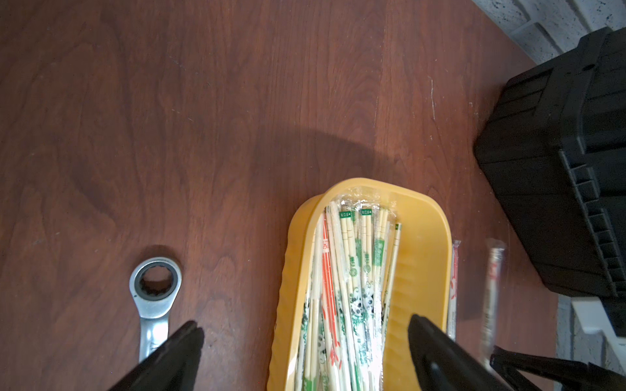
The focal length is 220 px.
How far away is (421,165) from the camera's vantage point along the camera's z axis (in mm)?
297

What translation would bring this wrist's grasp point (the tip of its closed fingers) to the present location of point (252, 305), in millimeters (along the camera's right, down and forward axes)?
(-50, 38, 99)

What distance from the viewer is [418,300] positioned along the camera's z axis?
9.03 inches

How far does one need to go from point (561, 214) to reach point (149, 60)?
0.52 m

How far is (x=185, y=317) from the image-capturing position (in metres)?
0.17

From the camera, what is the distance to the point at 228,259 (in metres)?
0.19

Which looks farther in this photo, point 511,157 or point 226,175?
point 511,157

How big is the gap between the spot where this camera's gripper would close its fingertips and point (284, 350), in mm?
77

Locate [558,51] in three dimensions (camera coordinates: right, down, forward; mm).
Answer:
(535, -296, 470)

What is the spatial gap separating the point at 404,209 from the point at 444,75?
229 mm

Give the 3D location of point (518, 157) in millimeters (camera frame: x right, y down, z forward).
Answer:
(294, -53, 307)

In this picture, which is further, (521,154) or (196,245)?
(521,154)

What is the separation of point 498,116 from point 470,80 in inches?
2.77

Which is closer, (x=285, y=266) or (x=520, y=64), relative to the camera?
(x=285, y=266)

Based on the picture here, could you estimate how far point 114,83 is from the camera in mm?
154

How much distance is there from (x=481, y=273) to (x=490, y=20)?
0.40 m

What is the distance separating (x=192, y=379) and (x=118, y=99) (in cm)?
17.4

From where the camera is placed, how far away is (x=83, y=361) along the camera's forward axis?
0.476ft

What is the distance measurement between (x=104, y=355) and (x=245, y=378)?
0.346 ft

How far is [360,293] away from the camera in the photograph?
0.22 meters

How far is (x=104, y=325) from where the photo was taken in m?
0.15

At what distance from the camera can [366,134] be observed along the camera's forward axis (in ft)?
0.83

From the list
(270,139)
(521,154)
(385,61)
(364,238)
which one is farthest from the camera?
(521,154)

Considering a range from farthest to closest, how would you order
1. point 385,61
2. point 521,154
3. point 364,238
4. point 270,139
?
point 521,154 > point 385,61 > point 364,238 > point 270,139

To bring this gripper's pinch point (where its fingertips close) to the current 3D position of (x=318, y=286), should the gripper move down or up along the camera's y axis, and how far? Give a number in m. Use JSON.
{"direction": "down", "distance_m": 0.029}

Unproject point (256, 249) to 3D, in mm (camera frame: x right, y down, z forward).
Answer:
(-47, 43, 196)

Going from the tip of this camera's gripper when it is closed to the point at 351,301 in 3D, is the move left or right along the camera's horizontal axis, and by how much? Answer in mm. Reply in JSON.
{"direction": "right", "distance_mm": 43}
